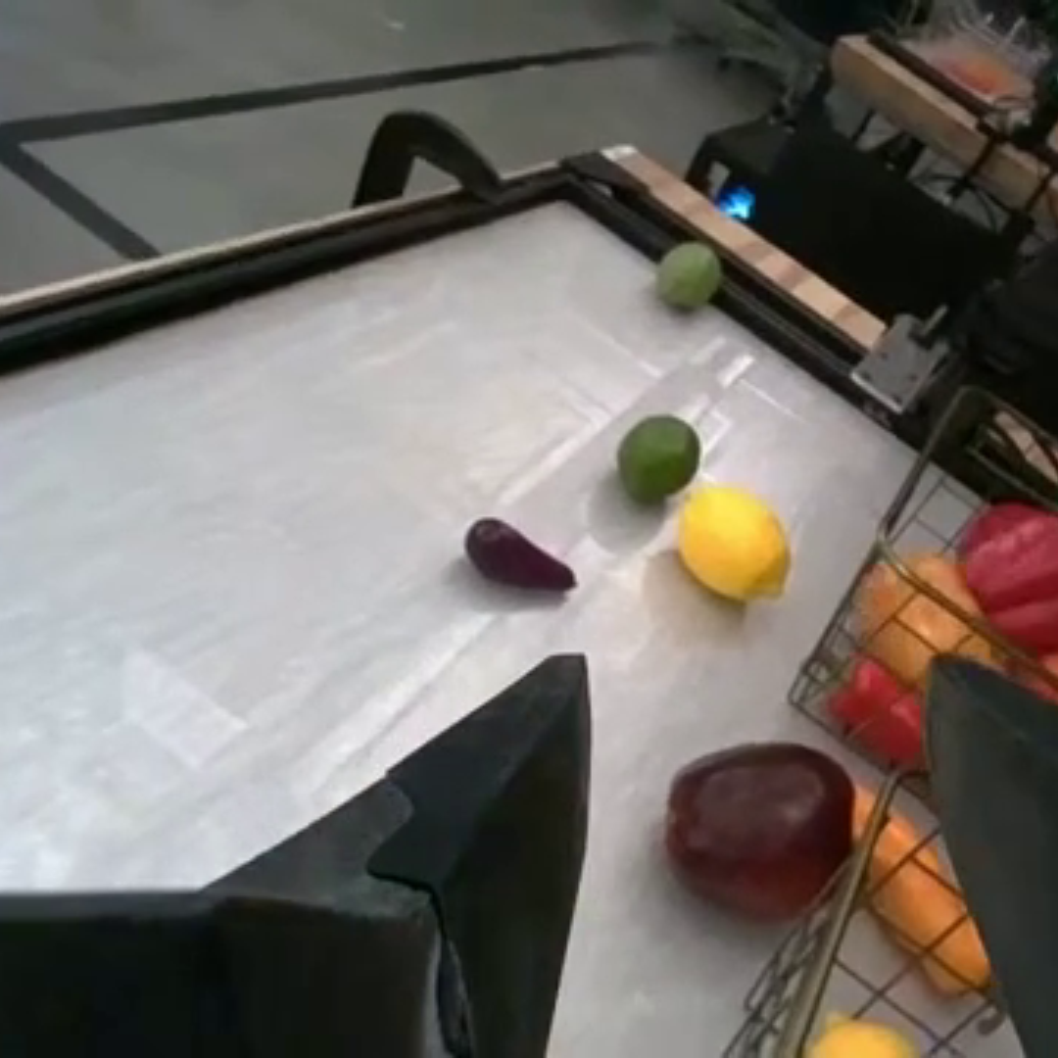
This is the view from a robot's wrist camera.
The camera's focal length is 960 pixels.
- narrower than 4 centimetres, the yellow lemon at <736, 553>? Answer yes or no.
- no
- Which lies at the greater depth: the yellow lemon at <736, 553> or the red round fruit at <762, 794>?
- the yellow lemon
